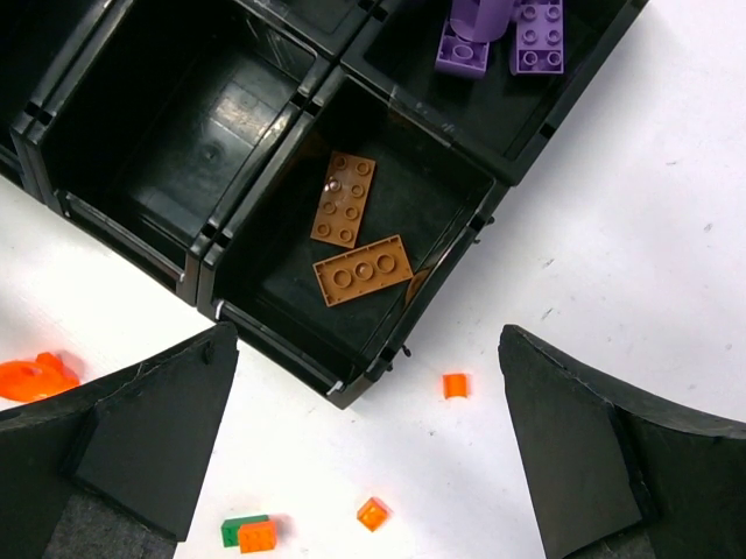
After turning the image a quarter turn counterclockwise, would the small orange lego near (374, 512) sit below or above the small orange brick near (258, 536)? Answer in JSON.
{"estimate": "above"}
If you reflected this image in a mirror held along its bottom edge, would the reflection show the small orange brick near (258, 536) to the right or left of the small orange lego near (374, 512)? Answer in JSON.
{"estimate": "left"}
